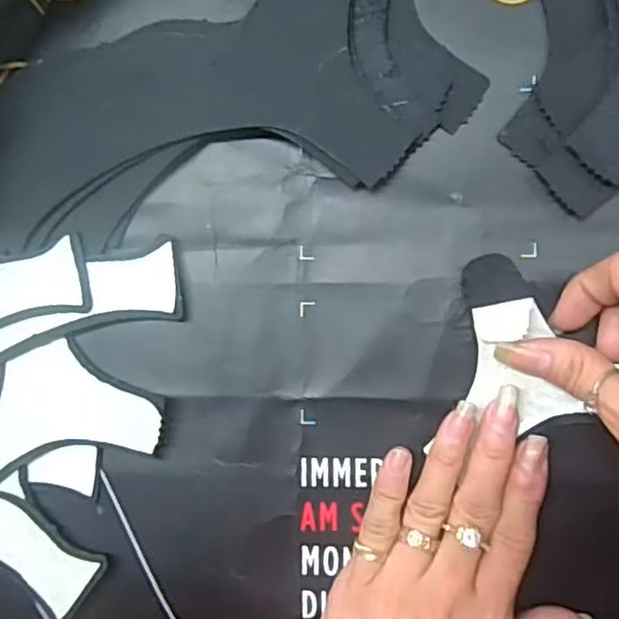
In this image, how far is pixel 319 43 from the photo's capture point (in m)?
0.268

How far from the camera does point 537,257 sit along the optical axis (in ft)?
0.905

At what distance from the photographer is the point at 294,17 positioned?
10.55 inches

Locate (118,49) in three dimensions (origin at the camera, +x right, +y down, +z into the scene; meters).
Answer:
(-0.084, -0.116, 0.282)

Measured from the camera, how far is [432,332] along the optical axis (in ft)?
0.917

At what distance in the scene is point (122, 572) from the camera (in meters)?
0.297

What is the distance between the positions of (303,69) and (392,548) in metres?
0.201

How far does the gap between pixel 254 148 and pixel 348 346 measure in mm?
96

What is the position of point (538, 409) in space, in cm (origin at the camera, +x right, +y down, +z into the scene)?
(9.6, 4.1, 27.5)

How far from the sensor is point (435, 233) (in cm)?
27.9

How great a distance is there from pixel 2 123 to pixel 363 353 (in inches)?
7.45

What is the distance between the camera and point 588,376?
0.823 feet

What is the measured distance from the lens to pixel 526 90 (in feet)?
0.887

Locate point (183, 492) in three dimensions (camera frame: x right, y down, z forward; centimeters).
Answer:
(-5.5, 7.8, 29.1)

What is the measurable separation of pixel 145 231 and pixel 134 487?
113 mm

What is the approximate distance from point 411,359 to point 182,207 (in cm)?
12.0

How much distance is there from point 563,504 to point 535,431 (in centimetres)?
3.7

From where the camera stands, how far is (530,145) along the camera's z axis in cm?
27.1
